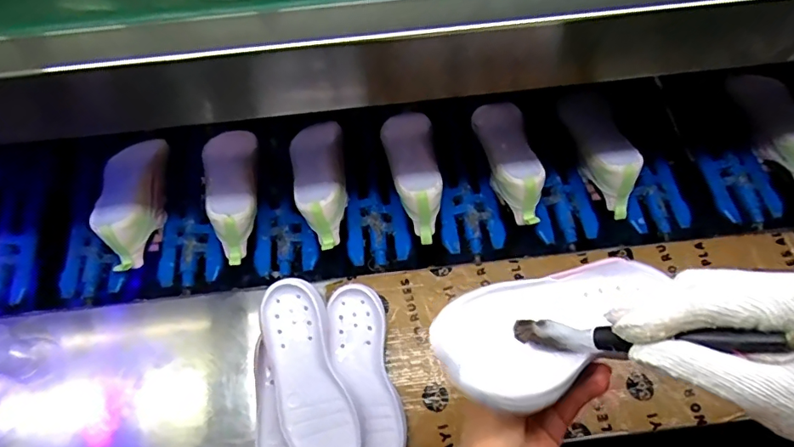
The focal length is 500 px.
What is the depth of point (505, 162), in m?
0.70
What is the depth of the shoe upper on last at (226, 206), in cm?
73.0
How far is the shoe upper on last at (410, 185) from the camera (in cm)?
74.6
